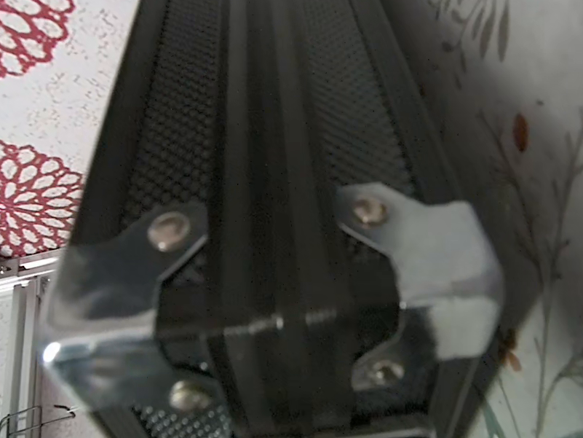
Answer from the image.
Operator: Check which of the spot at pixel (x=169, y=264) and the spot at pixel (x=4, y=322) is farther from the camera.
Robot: the spot at pixel (x=4, y=322)
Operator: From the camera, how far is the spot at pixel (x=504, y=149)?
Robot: 11 cm
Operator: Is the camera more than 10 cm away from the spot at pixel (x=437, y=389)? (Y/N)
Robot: N
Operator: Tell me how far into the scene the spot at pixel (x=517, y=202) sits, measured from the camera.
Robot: 11 cm
